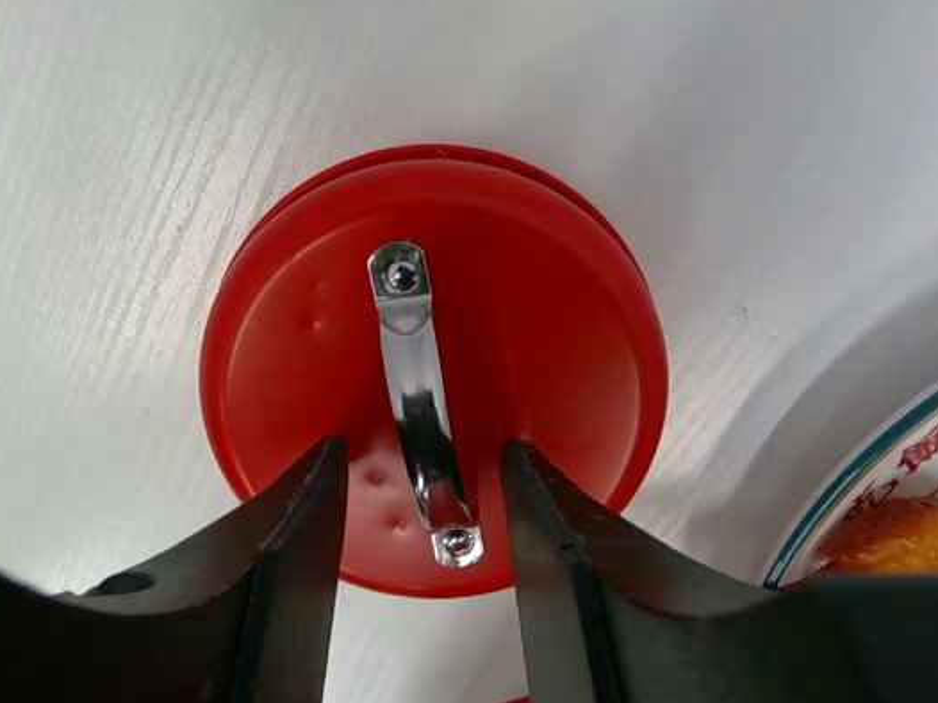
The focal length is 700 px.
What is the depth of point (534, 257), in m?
0.13
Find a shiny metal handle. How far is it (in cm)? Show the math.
Location: (396, 266)
Opposite edges: (394, 412), (445, 401)
Size in the image = √((445 - 394)² + (412 - 401)²) = 52 px
Real size ≈ 1.0 cm
Distance from the camera = focal length · real size / size in the image = 700 · 1.0 / 52 = 13.5 cm
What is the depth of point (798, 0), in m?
0.14
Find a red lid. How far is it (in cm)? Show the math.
Location: (551, 350)
Opposite edges: (255, 227), (619, 508)
Size in the image = √((619 - 255)² + (508 - 227)²) = 460 px
Real size ≈ 10.0 cm
Distance from the camera = focal length · real size / size in the image = 700 · 10.0 / 460 = 15.2 cm
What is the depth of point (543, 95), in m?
0.15
